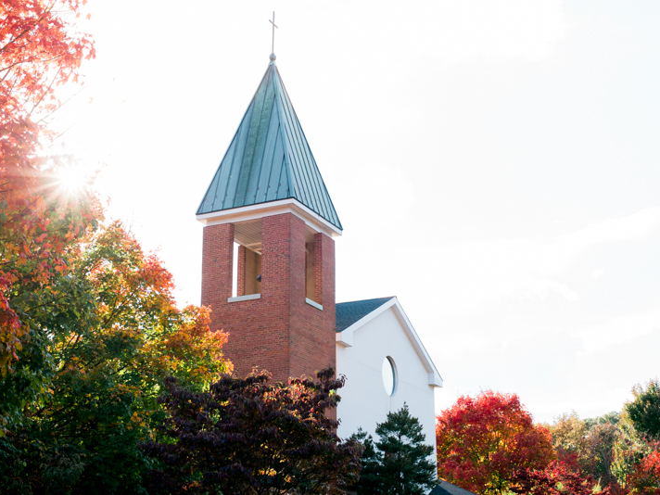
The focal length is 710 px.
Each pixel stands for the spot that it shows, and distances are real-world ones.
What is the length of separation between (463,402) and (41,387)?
31.5 meters

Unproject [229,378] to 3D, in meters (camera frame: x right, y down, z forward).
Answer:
(-2.14, 2.79, 15.12)

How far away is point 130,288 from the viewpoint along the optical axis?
1613 cm

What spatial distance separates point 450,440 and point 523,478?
1186cm

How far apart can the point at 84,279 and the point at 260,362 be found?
26.2ft

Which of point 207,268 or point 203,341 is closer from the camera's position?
point 203,341

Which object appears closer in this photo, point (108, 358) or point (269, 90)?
point (108, 358)

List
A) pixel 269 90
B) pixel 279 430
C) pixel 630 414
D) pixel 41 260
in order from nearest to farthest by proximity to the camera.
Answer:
pixel 41 260 < pixel 279 430 < pixel 269 90 < pixel 630 414

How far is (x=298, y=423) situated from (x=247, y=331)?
8.35m

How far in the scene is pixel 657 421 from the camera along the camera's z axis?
47004mm

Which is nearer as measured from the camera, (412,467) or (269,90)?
(412,467)

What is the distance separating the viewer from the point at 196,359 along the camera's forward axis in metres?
17.1

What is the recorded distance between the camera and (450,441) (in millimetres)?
39747

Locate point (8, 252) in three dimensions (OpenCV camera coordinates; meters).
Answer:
(-4.69, 0.07, 10.35)

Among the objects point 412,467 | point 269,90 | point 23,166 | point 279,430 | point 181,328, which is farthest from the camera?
point 269,90

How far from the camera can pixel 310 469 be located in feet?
48.0

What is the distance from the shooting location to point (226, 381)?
1510 centimetres

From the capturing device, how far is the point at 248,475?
13.6 metres

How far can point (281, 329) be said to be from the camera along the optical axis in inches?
852

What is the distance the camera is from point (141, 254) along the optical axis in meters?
16.6

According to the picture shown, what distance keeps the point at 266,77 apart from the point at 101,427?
16.2m

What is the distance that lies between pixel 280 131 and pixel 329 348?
7.82 metres

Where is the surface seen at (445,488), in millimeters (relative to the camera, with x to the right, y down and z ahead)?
(4890, 10198, 30285)
